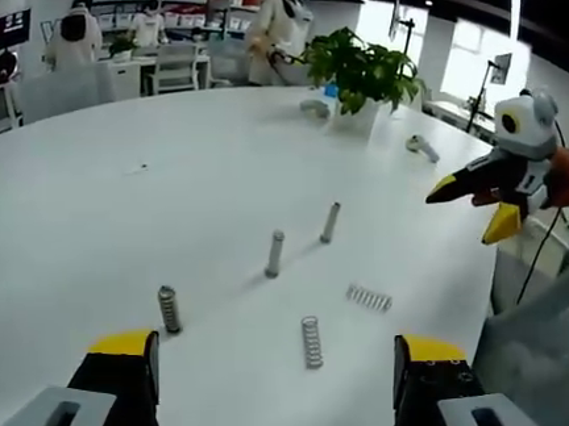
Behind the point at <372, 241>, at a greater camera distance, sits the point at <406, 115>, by 107 centimeters.
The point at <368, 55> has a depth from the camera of 70 centimeters.
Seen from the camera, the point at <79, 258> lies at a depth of 27 centimeters.
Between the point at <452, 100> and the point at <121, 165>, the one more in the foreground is the point at <121, 165>.
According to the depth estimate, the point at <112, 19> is 343 centimeters from the camera.
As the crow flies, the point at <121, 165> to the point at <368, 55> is 71 centimeters.
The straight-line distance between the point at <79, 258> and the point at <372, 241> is 40 centimeters.
